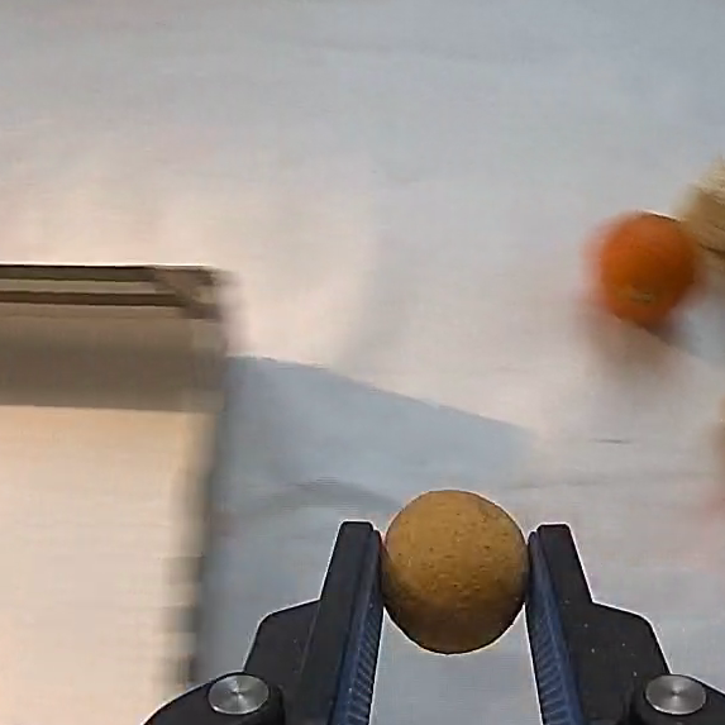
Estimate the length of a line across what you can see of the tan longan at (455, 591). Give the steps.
Real span: about 2.5 cm
Edge pixels: (455, 490), (455, 654)
Span in the image = 654 - 490 = 164 px
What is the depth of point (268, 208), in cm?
23.8
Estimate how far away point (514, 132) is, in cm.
26.6
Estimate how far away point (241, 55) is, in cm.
27.2
